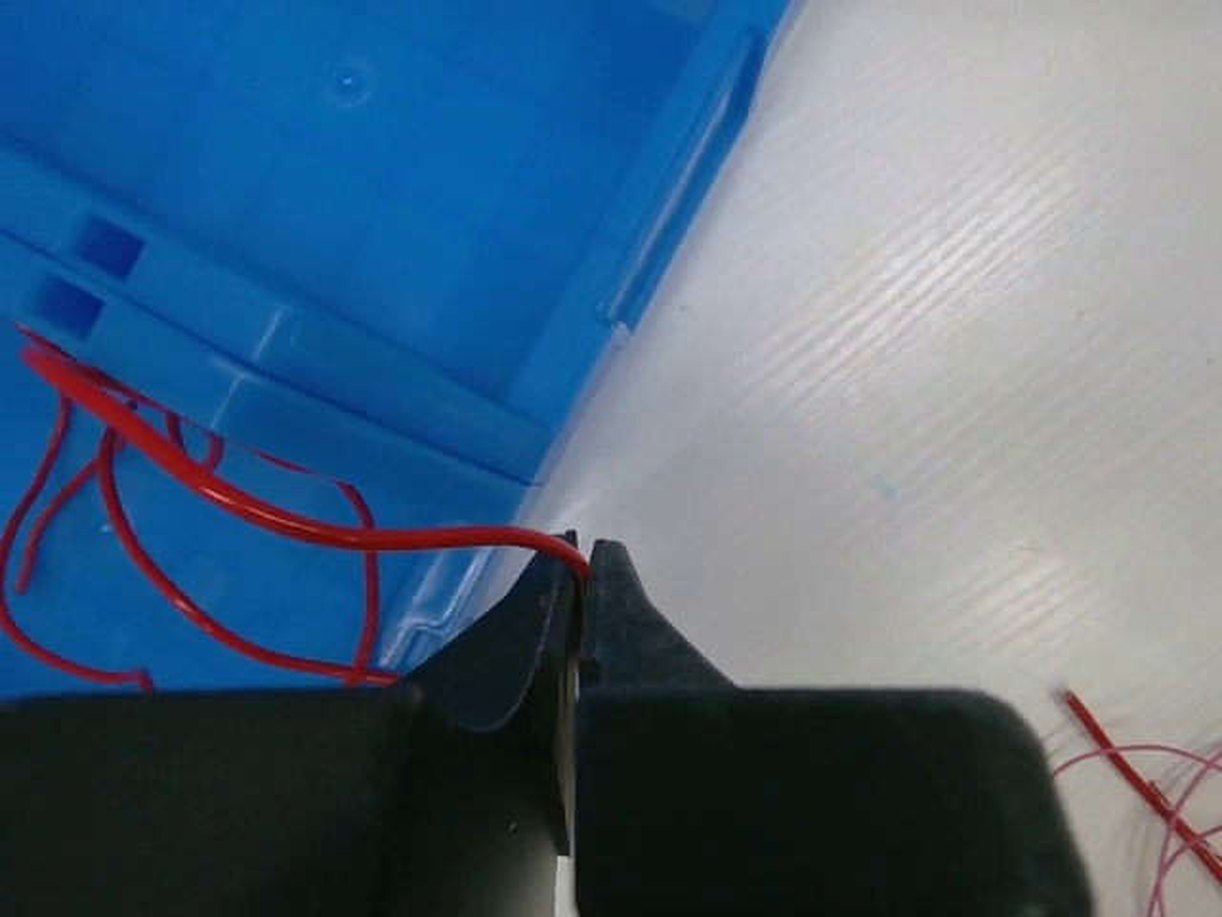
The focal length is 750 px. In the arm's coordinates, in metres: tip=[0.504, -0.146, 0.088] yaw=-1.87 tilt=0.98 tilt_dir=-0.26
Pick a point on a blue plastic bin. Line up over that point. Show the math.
Blue plastic bin: at (358, 230)
Spot straight below the gripper: (613, 546)
Error right in the image ≈ -0.074 m
Error up in the image ≈ 0.093 m
Image right, in the arm's axes = (cos(yaw), sin(yaw)) = (cos(-1.87), sin(-1.87)) = (-0.295, -0.956)
Image up, in the arm's axes = (-sin(yaw), cos(yaw)) = (0.956, -0.295)
Move = error right × image right + error up × image up = -0.074 × (-0.295, -0.956) + 0.093 × (0.956, -0.295) = (0.111, 0.043) m
Target = tip + move = (0.504, -0.146) + (0.111, 0.043) = (0.615, -0.103) m
Length of the move = √(0.111² + 0.043²) = 0.119 m
Lined up before moving (within 0.02 m)? 0.119 ≥ 0.02, so no
